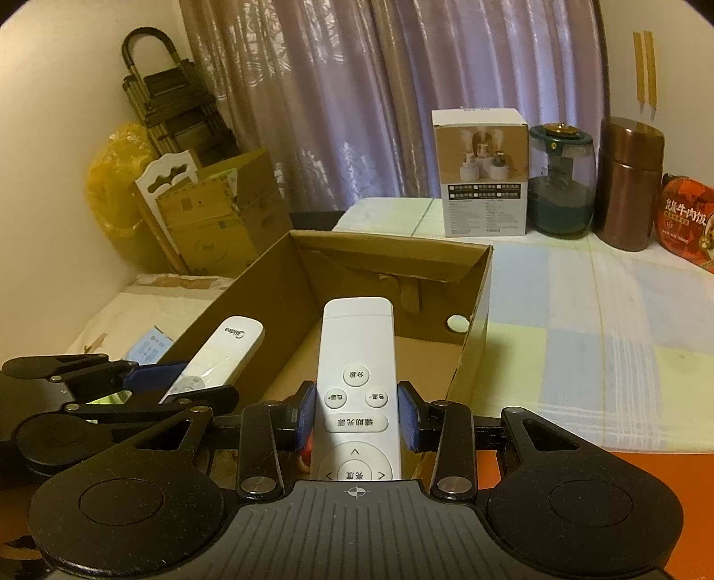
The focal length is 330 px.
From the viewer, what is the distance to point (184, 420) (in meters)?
0.08

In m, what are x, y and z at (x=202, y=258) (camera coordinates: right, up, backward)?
(-0.580, 0.191, -1.161)

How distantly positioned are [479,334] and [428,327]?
9.6 cm

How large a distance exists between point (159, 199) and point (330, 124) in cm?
82.7

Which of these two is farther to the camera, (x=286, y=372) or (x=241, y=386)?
(x=286, y=372)

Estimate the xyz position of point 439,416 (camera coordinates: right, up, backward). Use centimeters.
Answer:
(2.6, -3.4, -9.9)

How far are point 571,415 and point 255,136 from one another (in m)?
1.80

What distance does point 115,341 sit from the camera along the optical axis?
3.293 ft

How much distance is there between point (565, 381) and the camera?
0.925 ft

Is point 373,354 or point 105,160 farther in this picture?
point 105,160

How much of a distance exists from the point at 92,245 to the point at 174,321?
655mm

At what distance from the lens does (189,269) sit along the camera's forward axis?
1.23 metres

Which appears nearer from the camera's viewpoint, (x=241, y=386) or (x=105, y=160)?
(x=241, y=386)

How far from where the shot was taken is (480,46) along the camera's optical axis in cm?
90.4

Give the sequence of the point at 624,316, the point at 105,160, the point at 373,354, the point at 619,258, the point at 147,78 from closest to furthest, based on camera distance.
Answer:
the point at 373,354
the point at 624,316
the point at 619,258
the point at 105,160
the point at 147,78

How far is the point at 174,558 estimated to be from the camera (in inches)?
1.35

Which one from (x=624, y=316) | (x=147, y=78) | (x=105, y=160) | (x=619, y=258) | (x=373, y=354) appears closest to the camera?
(x=373, y=354)

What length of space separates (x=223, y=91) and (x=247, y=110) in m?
0.21

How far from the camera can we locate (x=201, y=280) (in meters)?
1.14

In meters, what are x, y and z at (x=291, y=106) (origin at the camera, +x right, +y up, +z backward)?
(-0.307, 0.956, -1.356)

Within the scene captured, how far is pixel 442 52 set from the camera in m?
0.98

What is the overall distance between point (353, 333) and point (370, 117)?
1.43 m

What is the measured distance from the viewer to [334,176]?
62.65 inches
